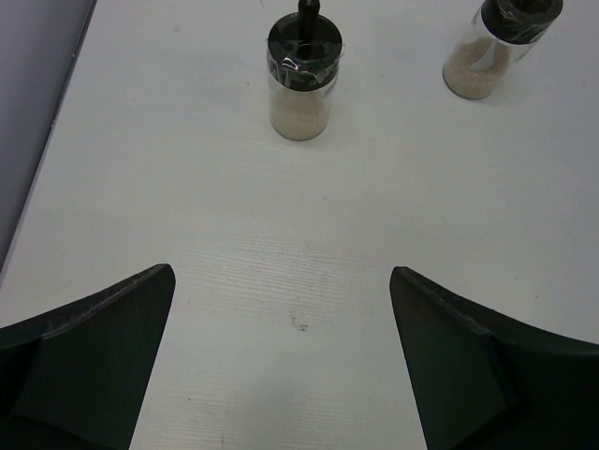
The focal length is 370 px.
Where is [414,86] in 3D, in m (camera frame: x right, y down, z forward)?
(0.135, -0.163, 0.411)

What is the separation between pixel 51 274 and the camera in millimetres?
340

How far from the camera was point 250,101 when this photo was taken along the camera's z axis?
396 millimetres

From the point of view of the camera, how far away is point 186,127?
38.5 cm

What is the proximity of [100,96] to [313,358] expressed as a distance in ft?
1.148

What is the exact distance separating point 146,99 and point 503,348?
41.2 cm

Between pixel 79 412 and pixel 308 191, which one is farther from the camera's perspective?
pixel 308 191

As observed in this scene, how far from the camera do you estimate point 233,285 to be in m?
0.344

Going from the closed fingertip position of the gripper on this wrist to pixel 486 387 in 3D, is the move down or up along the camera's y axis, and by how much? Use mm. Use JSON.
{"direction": "down", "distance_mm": 17}

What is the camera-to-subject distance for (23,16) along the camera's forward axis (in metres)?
0.389

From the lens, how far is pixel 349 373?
0.328 metres

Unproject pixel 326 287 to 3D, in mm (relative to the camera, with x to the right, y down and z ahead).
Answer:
(30, 53, 347)

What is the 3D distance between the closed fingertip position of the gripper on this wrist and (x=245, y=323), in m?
0.202

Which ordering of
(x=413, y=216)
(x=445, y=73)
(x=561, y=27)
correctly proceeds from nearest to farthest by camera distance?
(x=413, y=216) → (x=445, y=73) → (x=561, y=27)

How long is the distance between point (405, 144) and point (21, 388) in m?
0.385

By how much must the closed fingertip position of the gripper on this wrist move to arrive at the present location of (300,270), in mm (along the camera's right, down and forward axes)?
(11, 21, 201)

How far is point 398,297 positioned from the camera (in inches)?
5.58

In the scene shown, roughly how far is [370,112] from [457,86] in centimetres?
10.3

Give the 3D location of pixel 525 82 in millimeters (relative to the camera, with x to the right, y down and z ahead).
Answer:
(268, -173, 419)

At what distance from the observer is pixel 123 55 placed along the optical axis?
1.327 ft

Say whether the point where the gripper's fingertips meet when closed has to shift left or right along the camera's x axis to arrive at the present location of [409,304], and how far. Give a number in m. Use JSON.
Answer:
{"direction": "right", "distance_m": 0.046}

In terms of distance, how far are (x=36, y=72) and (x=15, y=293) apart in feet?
0.802

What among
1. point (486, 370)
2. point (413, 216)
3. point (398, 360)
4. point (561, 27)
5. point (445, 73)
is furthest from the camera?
point (561, 27)

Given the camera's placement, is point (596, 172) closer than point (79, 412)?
No

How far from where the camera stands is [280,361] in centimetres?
32.8

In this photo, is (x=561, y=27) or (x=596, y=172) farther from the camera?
(x=561, y=27)

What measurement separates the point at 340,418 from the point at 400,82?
353 mm
